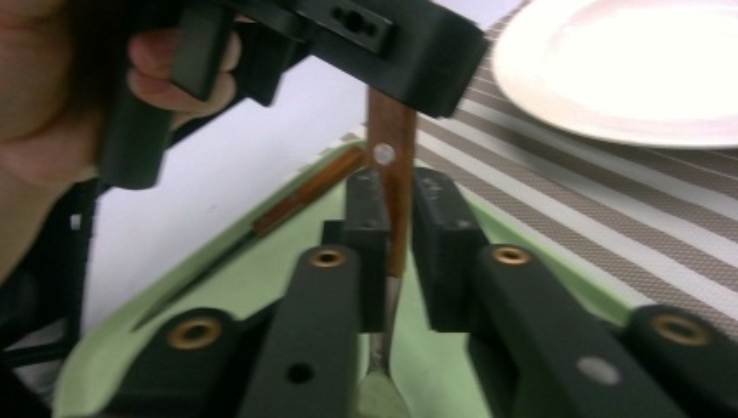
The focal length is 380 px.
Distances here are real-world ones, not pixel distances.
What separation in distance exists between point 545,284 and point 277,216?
0.739 feet

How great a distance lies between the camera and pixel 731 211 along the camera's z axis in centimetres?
17.5

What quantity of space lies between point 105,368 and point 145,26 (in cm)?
22.3

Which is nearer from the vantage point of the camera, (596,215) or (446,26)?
(446,26)

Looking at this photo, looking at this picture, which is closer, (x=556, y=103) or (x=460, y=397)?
(x=460, y=397)

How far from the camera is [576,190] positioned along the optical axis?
0.211 meters

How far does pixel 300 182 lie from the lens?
28.5 centimetres

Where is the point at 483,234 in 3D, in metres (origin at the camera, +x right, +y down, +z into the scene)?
(0.024, 0.005, 0.080)

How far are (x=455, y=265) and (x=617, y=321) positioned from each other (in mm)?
118

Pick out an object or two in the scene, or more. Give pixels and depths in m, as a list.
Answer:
- wooden-handled knife [296, 204]: 0.273 m

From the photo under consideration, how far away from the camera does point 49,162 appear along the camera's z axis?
150mm

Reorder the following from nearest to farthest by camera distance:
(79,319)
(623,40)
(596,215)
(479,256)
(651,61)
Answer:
(479,256), (596,215), (651,61), (623,40), (79,319)

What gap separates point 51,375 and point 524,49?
0.404 meters

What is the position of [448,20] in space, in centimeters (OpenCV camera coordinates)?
(1.7, -4.1, 8.2)

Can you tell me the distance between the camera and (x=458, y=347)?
0.176 m

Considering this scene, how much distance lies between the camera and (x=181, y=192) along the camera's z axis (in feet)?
1.184

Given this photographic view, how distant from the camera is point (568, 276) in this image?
0.568 feet

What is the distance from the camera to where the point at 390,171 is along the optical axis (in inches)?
3.83
